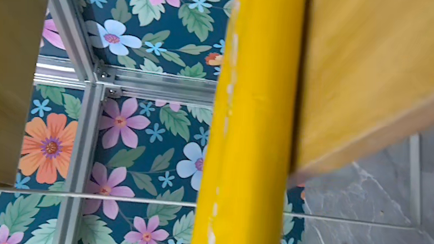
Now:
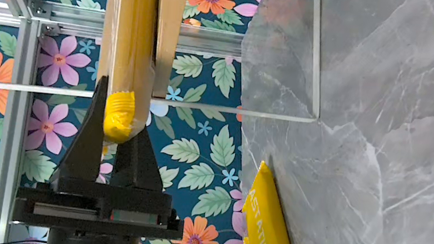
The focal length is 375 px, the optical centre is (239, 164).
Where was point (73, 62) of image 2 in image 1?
[132, 124]
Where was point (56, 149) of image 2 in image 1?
[113, 214]
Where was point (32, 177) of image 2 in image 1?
[88, 243]
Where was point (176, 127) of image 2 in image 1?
hidden
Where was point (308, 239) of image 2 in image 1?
out of view
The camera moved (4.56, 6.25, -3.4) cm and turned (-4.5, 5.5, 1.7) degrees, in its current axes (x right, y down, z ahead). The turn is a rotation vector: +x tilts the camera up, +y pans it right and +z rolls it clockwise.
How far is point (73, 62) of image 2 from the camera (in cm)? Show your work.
Match in image 1: (132, 124)
Lens distortion: small, but non-square pixels can throw off triangulation
Depth ~ 70.1 cm
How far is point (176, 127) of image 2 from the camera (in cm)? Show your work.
Match in image 1: hidden, so can't triangulate
Depth ~ 72.8 cm
